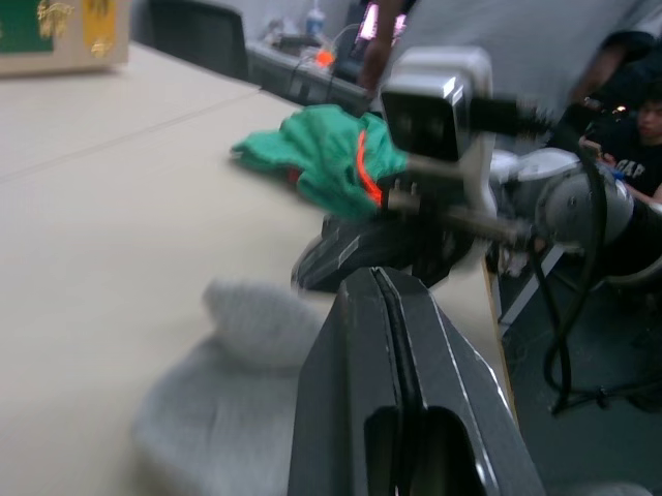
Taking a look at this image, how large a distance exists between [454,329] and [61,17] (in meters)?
0.561

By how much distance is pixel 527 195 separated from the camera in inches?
10.37

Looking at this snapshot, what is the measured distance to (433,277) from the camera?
21.2 centimetres

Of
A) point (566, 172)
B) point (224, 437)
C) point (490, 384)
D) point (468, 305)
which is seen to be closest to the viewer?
point (490, 384)

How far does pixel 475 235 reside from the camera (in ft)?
0.659

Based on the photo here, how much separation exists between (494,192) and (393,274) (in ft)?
0.527

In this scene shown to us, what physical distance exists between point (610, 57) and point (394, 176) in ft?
3.219

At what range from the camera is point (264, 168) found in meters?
0.452

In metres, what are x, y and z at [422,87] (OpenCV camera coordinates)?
(0.039, -0.069, 0.173)

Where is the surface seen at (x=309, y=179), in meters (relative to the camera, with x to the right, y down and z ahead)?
(-0.022, -0.069, 0.412)

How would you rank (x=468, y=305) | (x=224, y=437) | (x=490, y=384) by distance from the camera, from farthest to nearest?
(x=468, y=305)
(x=224, y=437)
(x=490, y=384)

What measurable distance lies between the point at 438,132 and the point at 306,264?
8.5cm

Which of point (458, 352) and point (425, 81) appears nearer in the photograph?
point (458, 352)

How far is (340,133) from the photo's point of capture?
42.5 centimetres

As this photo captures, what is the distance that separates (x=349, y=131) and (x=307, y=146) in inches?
1.84

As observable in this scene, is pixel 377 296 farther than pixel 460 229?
No

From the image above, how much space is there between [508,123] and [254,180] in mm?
308

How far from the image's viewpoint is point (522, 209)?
0.265m

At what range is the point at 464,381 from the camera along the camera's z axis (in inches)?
2.41

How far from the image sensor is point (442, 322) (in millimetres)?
71

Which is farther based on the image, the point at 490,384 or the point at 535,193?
the point at 535,193

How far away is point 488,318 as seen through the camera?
35.1 cm

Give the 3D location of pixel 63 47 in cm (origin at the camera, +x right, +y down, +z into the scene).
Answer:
(-30.8, -23.1, 46.2)
